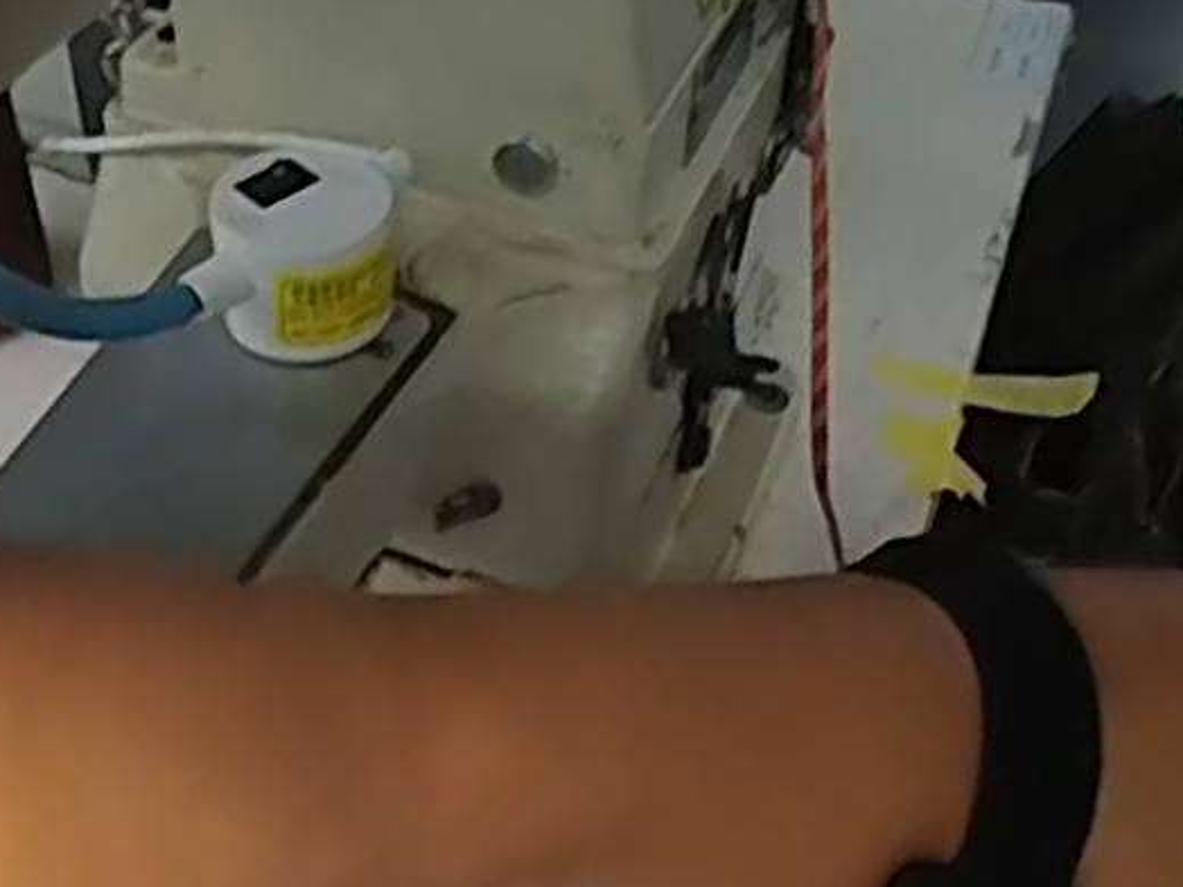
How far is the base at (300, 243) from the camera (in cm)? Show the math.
Edge pixels: (290, 147), (291, 365)
True span ~ 4.6 cm
Apparent span = sqrt((291 - 290)**2 + (365 - 147)**2) = 218 px
Focal length ~ 1580 px
Depth = focal length * true span / apparent span = 1580 * 4.6 / 218 = 33.3 cm
